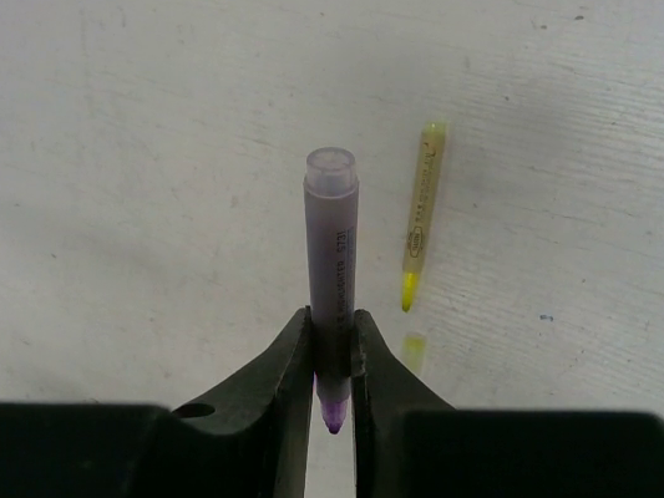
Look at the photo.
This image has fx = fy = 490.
- thin yellow pen in view: Yes.
- range to the slim purple pen barrel (cm): 10.9
